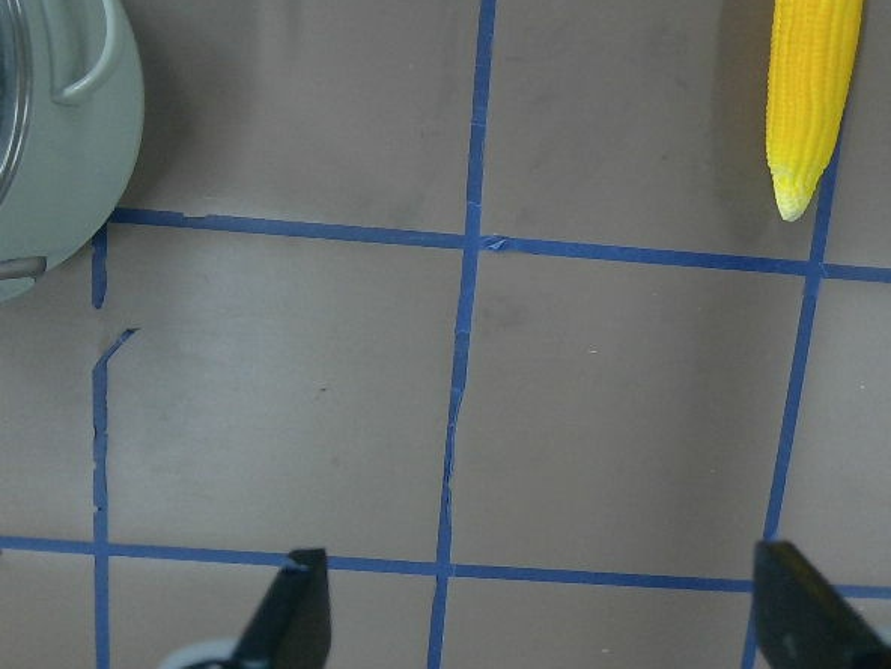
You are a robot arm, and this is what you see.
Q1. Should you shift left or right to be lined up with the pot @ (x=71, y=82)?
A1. left

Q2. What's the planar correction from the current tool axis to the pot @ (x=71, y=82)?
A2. 20.9 cm left; 14.7 cm up

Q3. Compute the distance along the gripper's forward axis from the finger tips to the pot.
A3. 18.3 cm

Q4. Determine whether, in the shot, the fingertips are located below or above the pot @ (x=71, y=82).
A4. below

